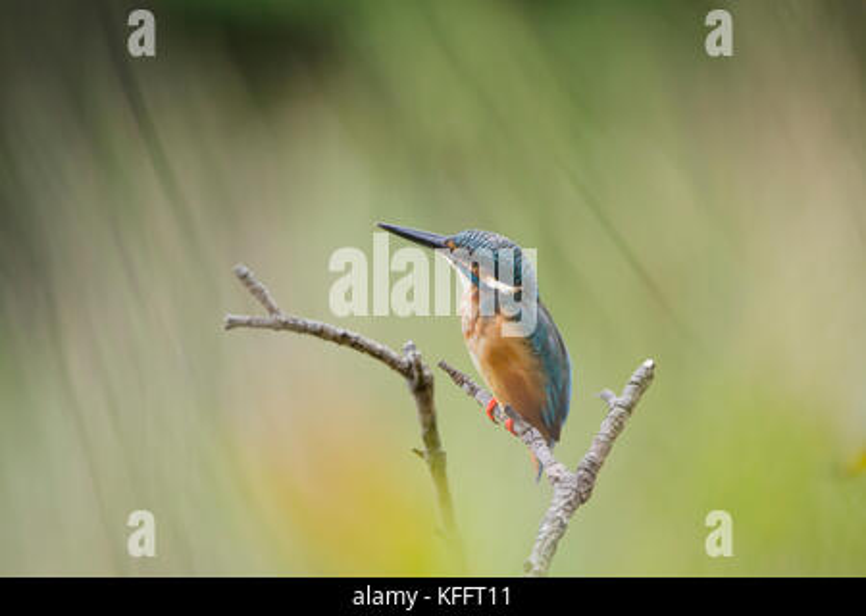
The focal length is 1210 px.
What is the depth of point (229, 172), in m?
0.735
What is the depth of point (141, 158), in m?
0.739
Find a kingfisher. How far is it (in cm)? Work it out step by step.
Pixel: (507, 328)
Edges: (460, 231), (559, 439)
Size in pixels = √((559 − 460)² + (439 − 231)²) = 230 px
Actual size ≈ 11.9 cm
Distance from the camera = focal length × actual size / size in pixels = 1210 × 11.9 / 230 = 62.6 cm
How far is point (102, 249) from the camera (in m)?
0.717
